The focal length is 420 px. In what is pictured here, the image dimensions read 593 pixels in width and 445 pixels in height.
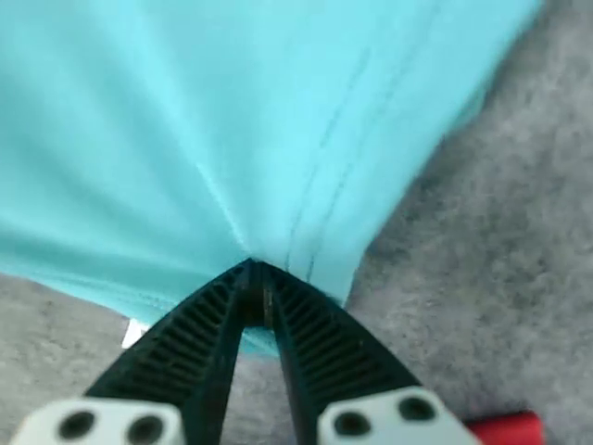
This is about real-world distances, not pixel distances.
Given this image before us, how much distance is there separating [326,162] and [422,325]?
0.062 metres

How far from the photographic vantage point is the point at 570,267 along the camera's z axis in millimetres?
120

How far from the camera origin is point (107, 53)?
4.48 inches

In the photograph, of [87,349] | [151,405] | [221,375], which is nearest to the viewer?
[151,405]

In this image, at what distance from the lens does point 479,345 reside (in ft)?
0.449

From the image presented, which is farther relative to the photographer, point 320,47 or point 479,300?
point 479,300

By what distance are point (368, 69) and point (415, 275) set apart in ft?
0.199

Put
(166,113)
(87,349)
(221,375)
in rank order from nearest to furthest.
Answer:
(221,375)
(166,113)
(87,349)

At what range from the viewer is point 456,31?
3.77 inches

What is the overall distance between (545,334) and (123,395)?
0.123 meters

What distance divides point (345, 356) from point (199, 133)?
2.83 inches

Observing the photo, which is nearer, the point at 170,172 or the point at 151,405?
the point at 151,405

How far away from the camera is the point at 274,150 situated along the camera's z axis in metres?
0.118

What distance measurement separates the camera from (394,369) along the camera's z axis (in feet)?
0.286

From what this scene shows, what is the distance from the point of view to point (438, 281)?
4.95 inches

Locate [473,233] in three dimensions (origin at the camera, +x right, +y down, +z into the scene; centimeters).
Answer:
(5.1, 0.4, 11.7)

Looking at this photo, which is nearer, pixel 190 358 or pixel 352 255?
pixel 190 358

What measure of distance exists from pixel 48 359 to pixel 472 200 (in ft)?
0.508

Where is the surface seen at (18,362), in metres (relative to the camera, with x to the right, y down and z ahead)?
(-0.103, 0.054, 0.158)

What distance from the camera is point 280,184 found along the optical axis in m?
0.122

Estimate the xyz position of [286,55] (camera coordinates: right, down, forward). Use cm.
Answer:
(-0.1, -4.1, 10.7)

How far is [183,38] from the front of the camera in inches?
4.28

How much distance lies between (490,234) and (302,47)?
71 mm
